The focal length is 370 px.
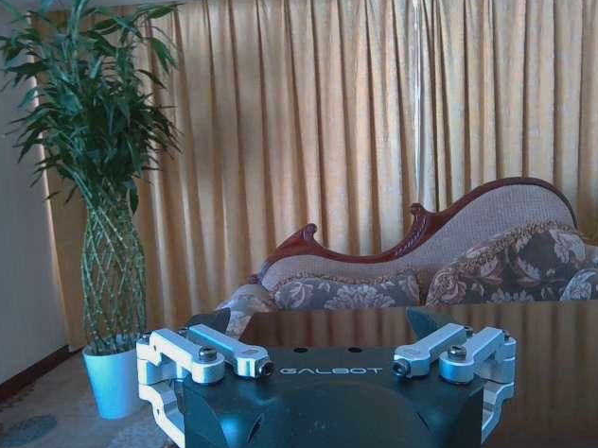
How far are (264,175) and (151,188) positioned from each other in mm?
770

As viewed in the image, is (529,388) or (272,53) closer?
(529,388)

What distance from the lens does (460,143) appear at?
2434 millimetres

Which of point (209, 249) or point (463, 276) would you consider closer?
point (463, 276)

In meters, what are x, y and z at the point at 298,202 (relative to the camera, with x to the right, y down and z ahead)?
(-0.003, -0.141, 2.494)

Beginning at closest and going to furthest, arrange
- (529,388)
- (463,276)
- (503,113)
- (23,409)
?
(529,388)
(463,276)
(23,409)
(503,113)

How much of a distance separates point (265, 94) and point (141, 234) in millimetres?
1257

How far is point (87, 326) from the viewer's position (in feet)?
5.974

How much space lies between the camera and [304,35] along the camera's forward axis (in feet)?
7.880

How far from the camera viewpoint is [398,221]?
8.029 feet

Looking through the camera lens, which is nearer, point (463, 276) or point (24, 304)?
point (463, 276)

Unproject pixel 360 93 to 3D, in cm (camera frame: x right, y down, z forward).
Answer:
(40.0, -84.5, 240.8)

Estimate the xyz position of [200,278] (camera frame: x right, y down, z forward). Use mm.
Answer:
(-678, 374, 2553)

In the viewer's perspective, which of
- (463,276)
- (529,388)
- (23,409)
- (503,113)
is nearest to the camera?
(529,388)

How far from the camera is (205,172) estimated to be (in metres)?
2.509

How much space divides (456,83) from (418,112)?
0.310 meters

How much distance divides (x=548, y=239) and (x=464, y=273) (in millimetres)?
393

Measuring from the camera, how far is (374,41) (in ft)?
7.808

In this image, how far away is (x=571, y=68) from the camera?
2.355 metres

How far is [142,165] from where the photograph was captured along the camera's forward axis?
1.929 meters

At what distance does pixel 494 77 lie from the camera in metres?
2.392

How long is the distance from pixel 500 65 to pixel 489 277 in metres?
1.527

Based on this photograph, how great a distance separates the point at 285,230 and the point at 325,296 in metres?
0.901
